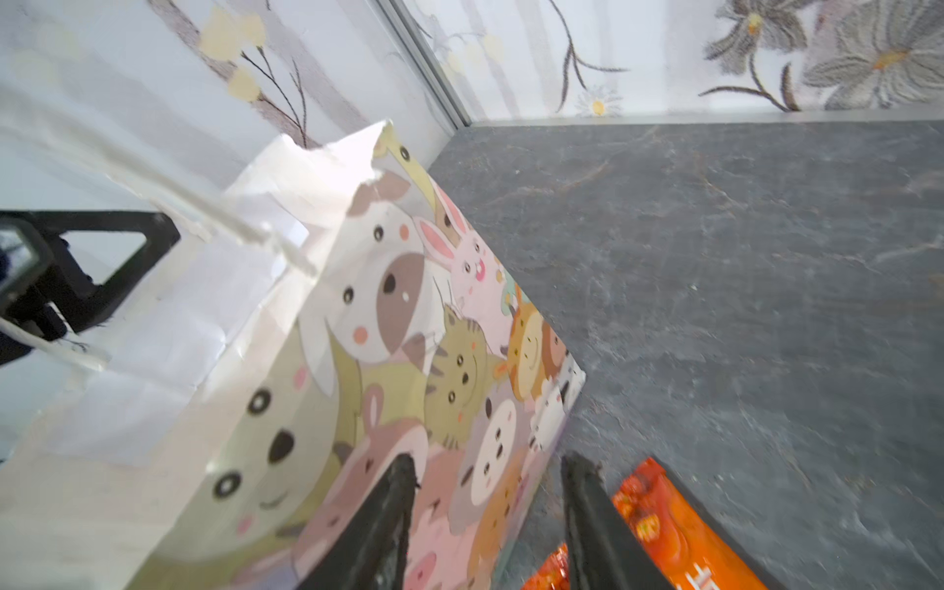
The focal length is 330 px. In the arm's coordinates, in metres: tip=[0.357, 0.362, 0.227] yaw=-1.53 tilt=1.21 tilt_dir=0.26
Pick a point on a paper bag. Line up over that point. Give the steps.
Paper bag: pixel (358, 332)
Spot straight below the gripper: (632, 531)
Gap right in the image ≈ -0.034 m
Gap up in the image ≈ 0.040 m
Image right, in the arm's axes = (cos(yaw), sin(yaw)) = (cos(-1.53), sin(-1.53)) = (0.041, -0.999)
Image up, in the arm's axes = (-sin(yaw), cos(yaw)) = (0.999, 0.041)
Move = gap right × image right + gap up × image up = -0.034 × (0.041, -0.999) + 0.040 × (0.999, 0.041) = (0.039, 0.036) m
Goal = tip + move = (0.357, 0.362) + (0.039, 0.036) = (0.396, 0.398) m
Distance to move = √(0.039² + 0.036²) = 0.053 m
Lined up before moving (within 0.02 m)? 0.053 ≥ 0.02, so no
